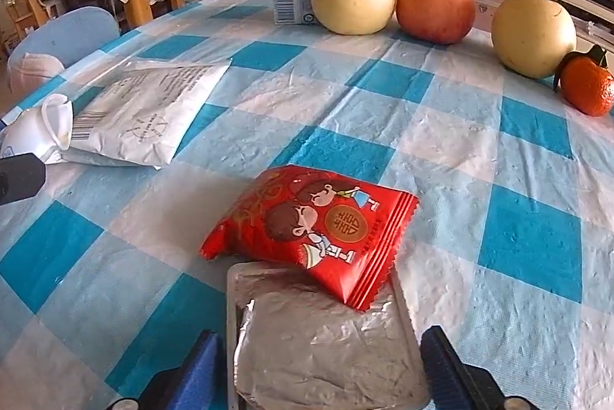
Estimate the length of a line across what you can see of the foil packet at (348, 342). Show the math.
Real size ≈ 6.2 cm
Edges: (226, 349), (416, 339)
Size in pixels = √((416 - 226)² + (349 - 339)²) = 190 px
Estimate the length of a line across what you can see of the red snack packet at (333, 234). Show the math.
Real size ≈ 6.4 cm
Edges: (238, 201), (395, 256)
Size in pixels = √((395 - 238)² + (256 - 201)²) = 166 px
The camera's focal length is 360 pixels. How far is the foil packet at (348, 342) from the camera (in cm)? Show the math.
Distance from the camera = focal length × real size / size in pixels = 360 × 6.2 / 190 = 11.7 cm
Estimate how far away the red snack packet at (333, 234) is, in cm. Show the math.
Distance from the camera = focal length × real size / size in pixels = 360 × 6.4 / 166 = 13.9 cm
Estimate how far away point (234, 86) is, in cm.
23.8
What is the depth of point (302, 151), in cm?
18.9
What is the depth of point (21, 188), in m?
0.10
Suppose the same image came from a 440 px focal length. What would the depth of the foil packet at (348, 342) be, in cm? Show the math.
Distance from the camera = focal length × real size / size in pixels = 440 × 6.2 / 190 = 14.4 cm
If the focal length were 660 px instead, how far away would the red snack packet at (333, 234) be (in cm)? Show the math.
Distance from the camera = focal length × real size / size in pixels = 660 × 6.4 / 166 = 25.4 cm
